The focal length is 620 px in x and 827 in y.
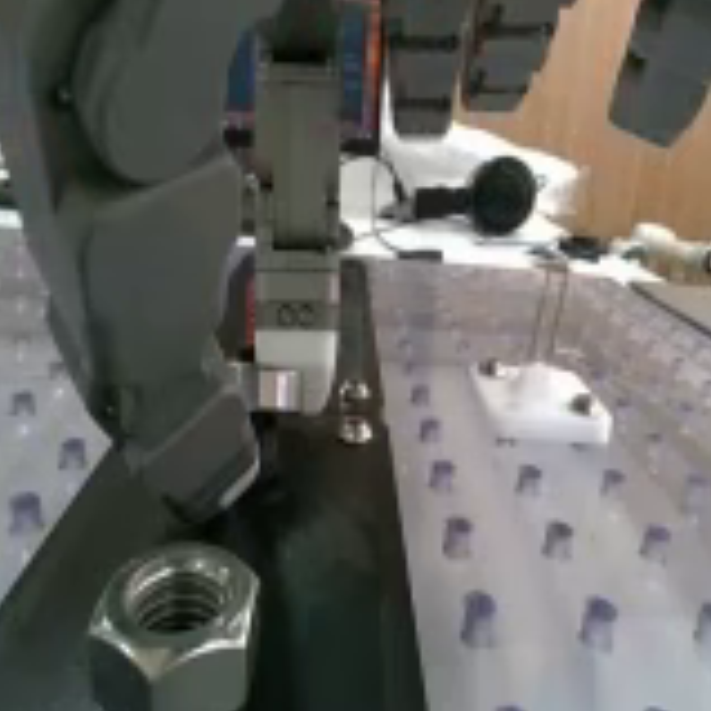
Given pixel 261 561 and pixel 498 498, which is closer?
pixel 261 561

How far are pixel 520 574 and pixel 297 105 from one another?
0.299 feet

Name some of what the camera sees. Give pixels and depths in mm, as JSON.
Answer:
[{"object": "bearing", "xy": [283, 386], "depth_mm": 146}, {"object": "black strip", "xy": [346, 628], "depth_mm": 102}, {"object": "hex nut", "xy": [176, 668], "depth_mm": 69}]

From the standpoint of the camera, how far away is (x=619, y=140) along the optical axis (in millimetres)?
2416

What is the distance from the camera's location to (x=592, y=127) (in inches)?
94.25

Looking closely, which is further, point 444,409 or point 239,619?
point 444,409

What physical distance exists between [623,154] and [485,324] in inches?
96.31

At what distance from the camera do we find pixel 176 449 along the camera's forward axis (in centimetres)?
10.6

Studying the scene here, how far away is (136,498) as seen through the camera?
0.426 ft

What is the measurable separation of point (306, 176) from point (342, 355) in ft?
0.270

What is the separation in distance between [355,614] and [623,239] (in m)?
2.652

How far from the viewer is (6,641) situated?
0.313 feet

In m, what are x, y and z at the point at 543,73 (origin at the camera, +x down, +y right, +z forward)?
(-0.831, 0.735, 2.342)

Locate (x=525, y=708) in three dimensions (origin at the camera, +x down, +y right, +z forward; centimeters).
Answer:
(4.4, 2.8, 10.0)

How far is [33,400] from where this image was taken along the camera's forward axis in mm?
187

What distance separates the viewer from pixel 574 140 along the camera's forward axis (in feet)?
7.870

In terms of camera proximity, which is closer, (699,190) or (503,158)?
(503,158)

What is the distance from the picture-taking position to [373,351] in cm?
22.0
